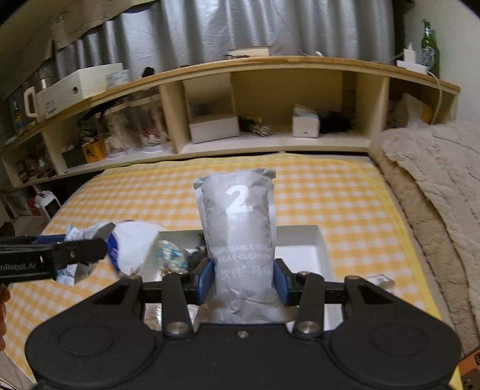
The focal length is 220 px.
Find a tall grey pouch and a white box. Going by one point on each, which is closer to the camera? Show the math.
Tall grey pouch: pixel (235, 202), depth ≈ 14.3 cm
White box: pixel (222, 127), depth ≈ 76.3 cm
Comparison: 14.3 < 76.3
Closer: tall grey pouch
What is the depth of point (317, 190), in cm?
53.8
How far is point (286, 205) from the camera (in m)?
0.512
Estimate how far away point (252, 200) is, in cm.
14.3
